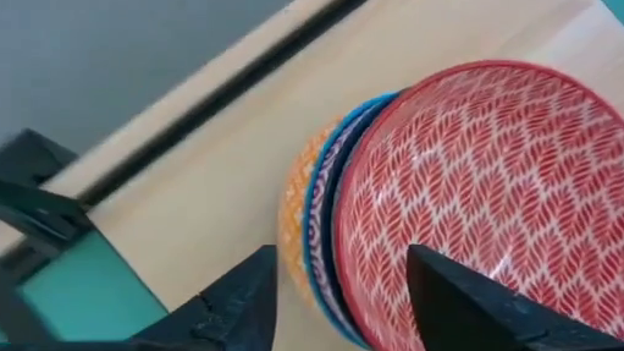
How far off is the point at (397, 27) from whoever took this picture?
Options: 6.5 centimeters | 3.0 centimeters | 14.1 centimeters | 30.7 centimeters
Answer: 30.7 centimeters
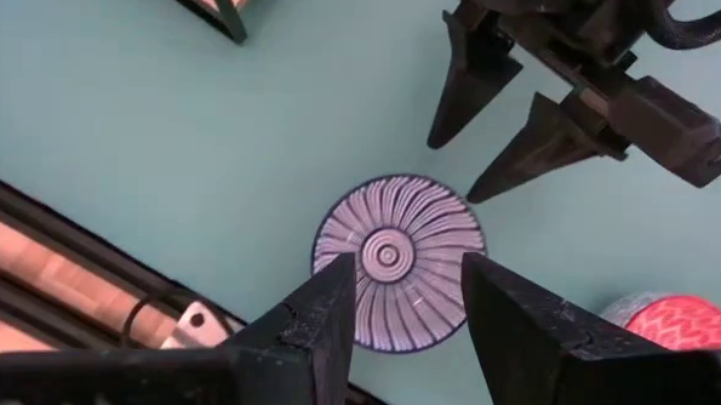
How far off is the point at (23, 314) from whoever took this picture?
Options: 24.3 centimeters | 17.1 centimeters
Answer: 24.3 centimeters
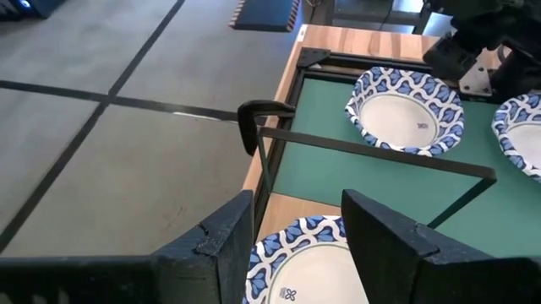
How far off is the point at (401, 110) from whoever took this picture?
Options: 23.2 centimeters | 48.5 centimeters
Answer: 48.5 centimeters
